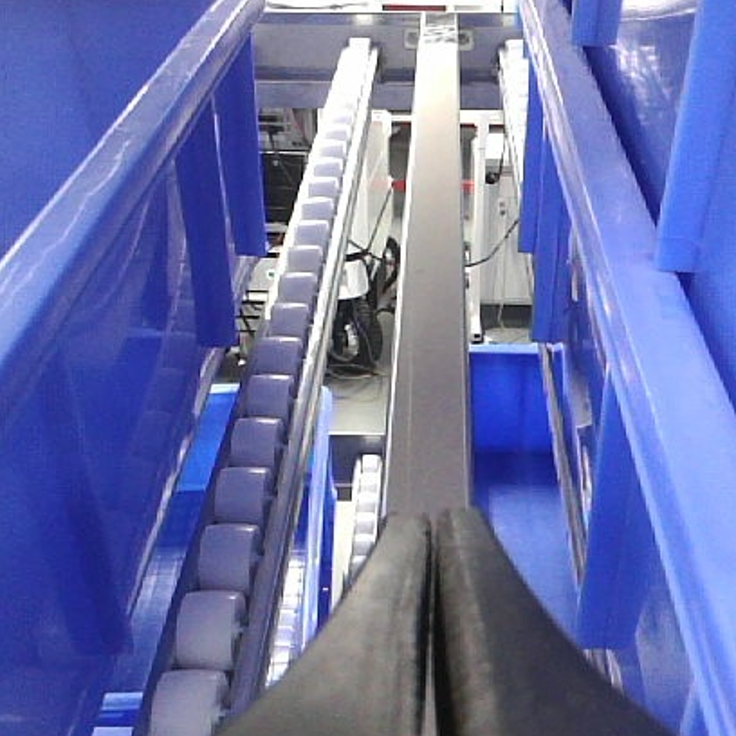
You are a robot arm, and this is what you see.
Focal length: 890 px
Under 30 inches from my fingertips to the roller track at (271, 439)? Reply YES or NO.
YES.

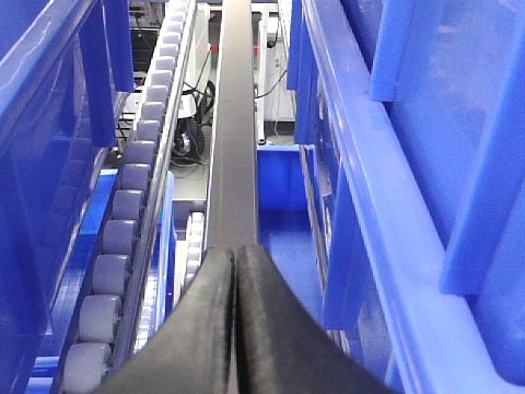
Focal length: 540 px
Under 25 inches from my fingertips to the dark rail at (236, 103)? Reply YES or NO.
YES.

